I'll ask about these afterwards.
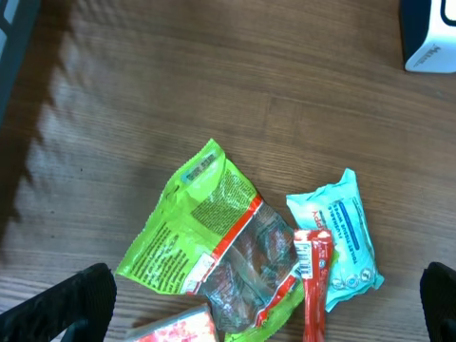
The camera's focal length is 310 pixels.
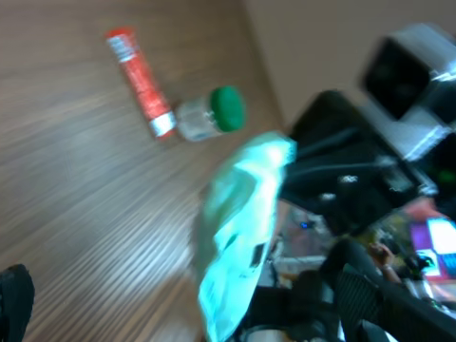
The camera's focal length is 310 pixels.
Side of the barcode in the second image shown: left.
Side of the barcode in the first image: right.
